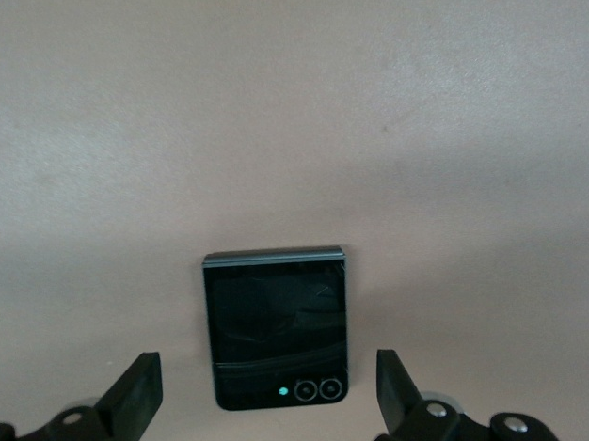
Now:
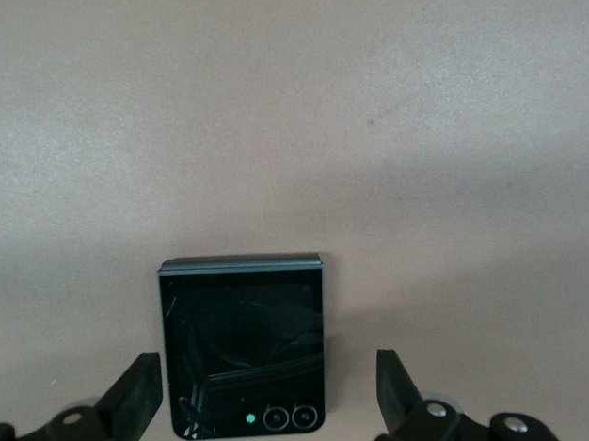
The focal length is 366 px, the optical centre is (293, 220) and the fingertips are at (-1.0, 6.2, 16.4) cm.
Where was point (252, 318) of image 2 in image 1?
[283, 304]
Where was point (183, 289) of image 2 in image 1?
[224, 279]
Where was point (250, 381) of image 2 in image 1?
[282, 359]
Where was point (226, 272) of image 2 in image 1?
[260, 263]
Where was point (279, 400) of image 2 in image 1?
[308, 374]
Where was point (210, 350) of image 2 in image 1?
[246, 332]
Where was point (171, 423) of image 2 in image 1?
[215, 397]
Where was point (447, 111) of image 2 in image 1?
[452, 117]
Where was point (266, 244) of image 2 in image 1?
[294, 239]
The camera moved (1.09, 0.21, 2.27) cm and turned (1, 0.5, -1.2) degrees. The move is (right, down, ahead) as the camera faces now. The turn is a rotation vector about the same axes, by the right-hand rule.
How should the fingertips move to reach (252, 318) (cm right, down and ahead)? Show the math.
Match in image 1: (283, 304)
Lens distortion: small
With the camera's turn undone = (283, 304) rotated by (-1, -0.5, 1.2) degrees = (278, 311)
Shift in x = 278 - 252 = 26 px
Pixels from centre = 278 - 293 = -15 px
Depth = (focal length * move right - pixels from centre * move ahead) / shift = (366 * 1.09 - (-15) * 2.27) / 26 = (398.94 - (-34.05)) / 26 = 432.99 / 26 = 16.7 cm
Right of the camera = (x - centre x) * depth / focal length = (252 - 293) * 16.7 / 366 = -1.9 cm
Down from the camera = (y - centre y) * depth / focal length = (318 - 220) * 16.7 / 366 = 4.5 cm
Offset = (right, down, depth) - fingertips = (-1.9, 4.5, 16.7) - (-1.0, 6.2, 16.4) = (-0.9, -1.7, 0.3) cm
Between the fingers? maybe
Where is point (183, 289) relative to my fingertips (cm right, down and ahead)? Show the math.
Match in image 1: (224, 279)
Lens distortion: small
With the camera's turn undone = (224, 279) rotated by (-1, -0.5, 1.2) degrees = (219, 284)
Shift in x = 219 - 183 = 36 px
Pixels from centre = 219 - 293 = -74 px
Depth = (focal length * move right - pixels from centre * move ahead) / shift = (366 * 1.09 - (-74) * 2.27) / 36 = (398.94 - (-167.98)) / 36 = 566.92 / 36 = 15.7 cm
Right of the camera = (x - centre x) * depth / focal length = (183 - 293) * 15.7 / 366 = -4.7 cm
Down from the camera = (y - centre y) * depth / focal length = (289 - 220) * 15.7 / 366 = 3.0 cm
Offset = (right, down, depth) - fingertips = (-4.7, 3.0, 15.7) - (-1.0, 6.2, 16.4) = (-3.7, -3.2, -0.7) cm
Between the fingers? no
